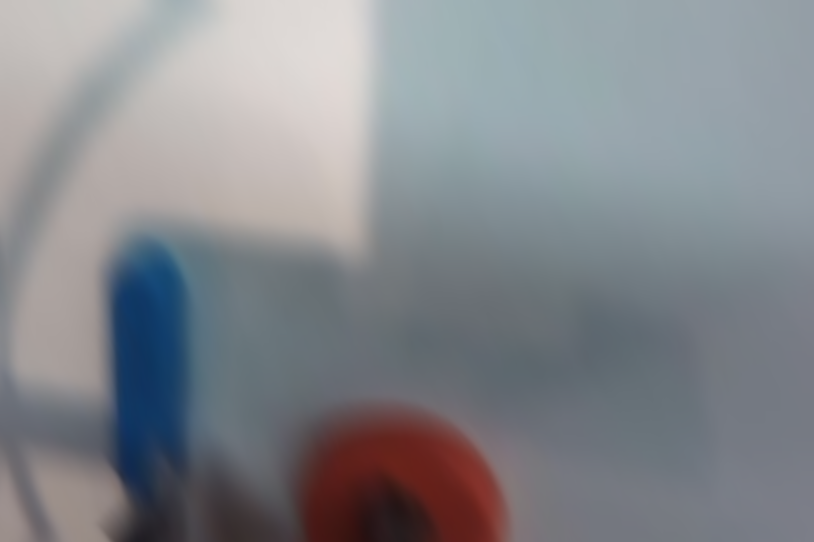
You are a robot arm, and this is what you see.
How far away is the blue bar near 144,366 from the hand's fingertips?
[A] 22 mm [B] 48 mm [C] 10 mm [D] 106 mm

[A] 22 mm

